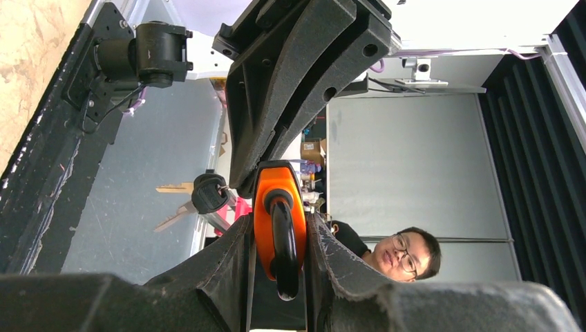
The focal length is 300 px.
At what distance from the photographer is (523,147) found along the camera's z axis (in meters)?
2.707

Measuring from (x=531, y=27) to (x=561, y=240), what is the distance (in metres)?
2.387

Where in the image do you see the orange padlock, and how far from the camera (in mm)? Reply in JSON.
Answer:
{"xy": [261, 214], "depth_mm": 117}

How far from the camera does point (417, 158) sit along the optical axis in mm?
3136

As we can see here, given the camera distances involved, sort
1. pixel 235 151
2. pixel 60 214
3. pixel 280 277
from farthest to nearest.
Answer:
1. pixel 60 214
2. pixel 235 151
3. pixel 280 277

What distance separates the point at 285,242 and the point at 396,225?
9.790ft

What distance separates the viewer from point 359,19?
0.154 m

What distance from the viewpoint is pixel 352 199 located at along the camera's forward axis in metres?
2.979

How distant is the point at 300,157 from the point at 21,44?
2669mm

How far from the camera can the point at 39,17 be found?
1.224ft

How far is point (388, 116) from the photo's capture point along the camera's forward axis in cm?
333.2

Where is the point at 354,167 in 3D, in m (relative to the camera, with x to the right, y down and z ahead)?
(0.591, -0.019, 3.102)

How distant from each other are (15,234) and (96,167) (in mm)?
141

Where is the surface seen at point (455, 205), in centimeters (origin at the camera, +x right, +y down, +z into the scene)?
(156.9, 36.7, 294.0)

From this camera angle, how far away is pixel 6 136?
33.3 cm

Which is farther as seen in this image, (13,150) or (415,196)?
(415,196)

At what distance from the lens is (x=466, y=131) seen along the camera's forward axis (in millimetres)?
3237

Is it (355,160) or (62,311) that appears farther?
(355,160)
